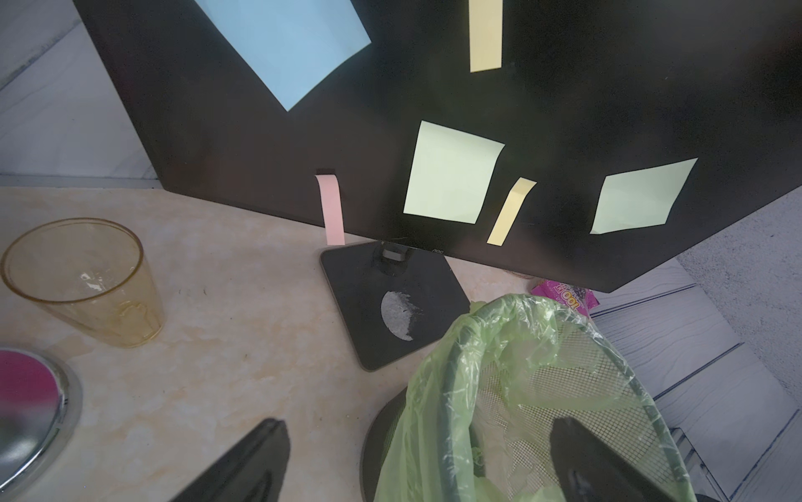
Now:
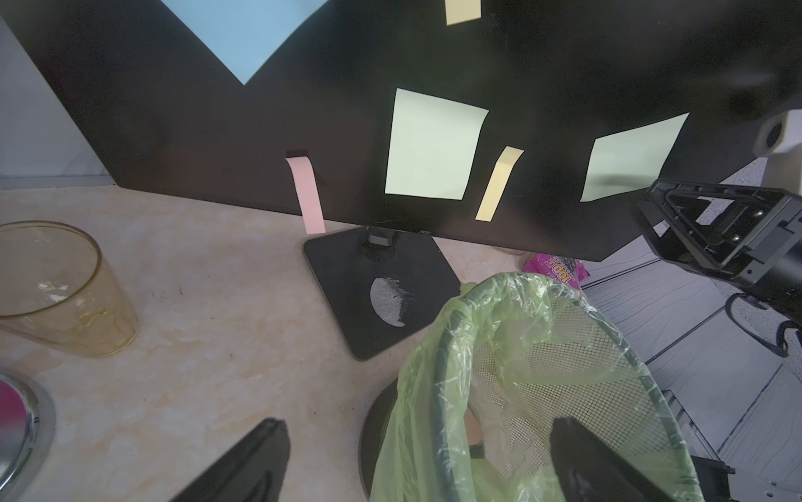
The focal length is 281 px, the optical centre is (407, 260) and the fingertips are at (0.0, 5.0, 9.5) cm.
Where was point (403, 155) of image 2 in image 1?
[423, 180]
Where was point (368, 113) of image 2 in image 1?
[394, 140]
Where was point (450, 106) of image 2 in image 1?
[470, 139]
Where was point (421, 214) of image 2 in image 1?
[435, 234]
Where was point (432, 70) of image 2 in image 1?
[456, 107]
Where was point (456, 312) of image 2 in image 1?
[466, 328]
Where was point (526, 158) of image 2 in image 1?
[538, 189]
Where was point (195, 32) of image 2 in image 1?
[251, 65]
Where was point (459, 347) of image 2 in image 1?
[467, 361]
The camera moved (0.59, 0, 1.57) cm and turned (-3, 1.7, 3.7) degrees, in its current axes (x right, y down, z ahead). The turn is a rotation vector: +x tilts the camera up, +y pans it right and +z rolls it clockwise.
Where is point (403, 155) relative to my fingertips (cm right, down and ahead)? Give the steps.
Match in image 1: (423, 180)
Lens distortion: small
With the camera's turn undone = (423, 180) rotated by (3, -1.7, -3.7) degrees = (409, 163)
Parallax in y = 163 - 155 = 8 px, too small to triangulate
Depth by eye: about 23.5 cm
Right of the camera: about -0.3 cm
Down from the camera: about -8.2 cm
From the fingertips = (right, down, depth) - fingertips = (-0.3, -8.2, 23.5) - (0.0, 5.0, 9.5) = (-0.3, -13.2, 14.0) cm
Between the fingers? no
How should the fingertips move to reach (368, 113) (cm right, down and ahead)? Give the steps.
Match in image 1: (394, 140)
Lens distortion: small
With the camera's turn undone = (394, 140) rotated by (3, -1.7, -3.7) degrees = (377, 123)
Parallax in y = 123 - 113 = 10 px
Pixels from centre = 123 - 260 = -137 px
Depth = (focal length * move down - pixels from centre * move ahead) / parallax = (281 * 0 - (-137) * 1.57) / 10 = (0 - (-215.09)) / 10 = 215.09 / 10 = 21.5 cm
Right of the camera: about -3.0 cm
Down from the camera: about -10.5 cm
From the fingertips = (right, down, depth) - fingertips = (-3.0, -10.5, 21.5) - (0.0, 5.0, 9.5) = (-3.0, -15.5, 12.0) cm
Between the fingers? no
